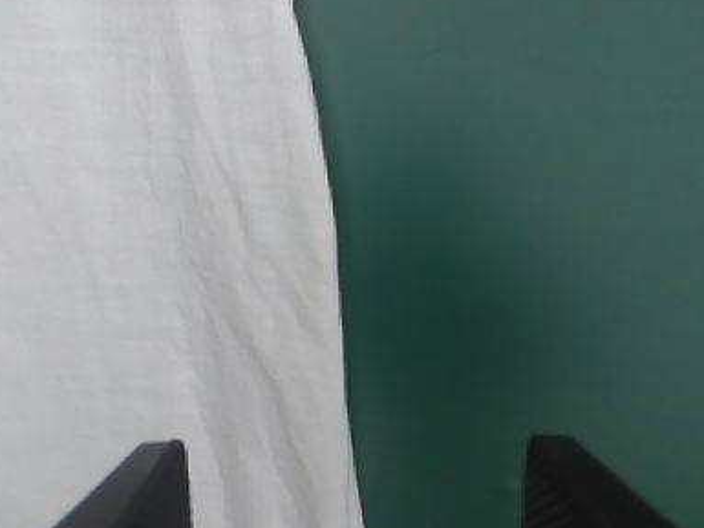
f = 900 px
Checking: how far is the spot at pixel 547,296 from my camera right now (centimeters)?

21.2 cm

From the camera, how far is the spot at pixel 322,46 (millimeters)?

209 mm

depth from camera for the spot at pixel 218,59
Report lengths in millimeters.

204 mm

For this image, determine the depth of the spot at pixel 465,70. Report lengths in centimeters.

20.8 cm

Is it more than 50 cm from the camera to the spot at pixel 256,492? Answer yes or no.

no

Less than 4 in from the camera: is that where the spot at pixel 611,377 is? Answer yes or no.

no

